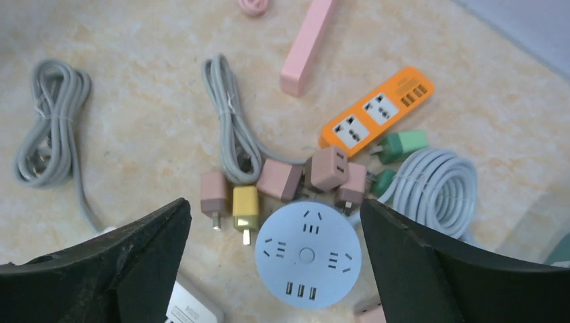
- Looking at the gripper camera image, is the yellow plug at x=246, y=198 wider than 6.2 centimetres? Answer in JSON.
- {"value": false}
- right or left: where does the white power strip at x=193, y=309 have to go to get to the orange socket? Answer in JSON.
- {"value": "right"}
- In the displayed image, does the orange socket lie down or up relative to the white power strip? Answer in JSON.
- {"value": "up"}
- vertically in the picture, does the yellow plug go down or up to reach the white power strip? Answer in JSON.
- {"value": "down"}
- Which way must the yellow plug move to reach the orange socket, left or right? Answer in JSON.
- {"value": "right"}
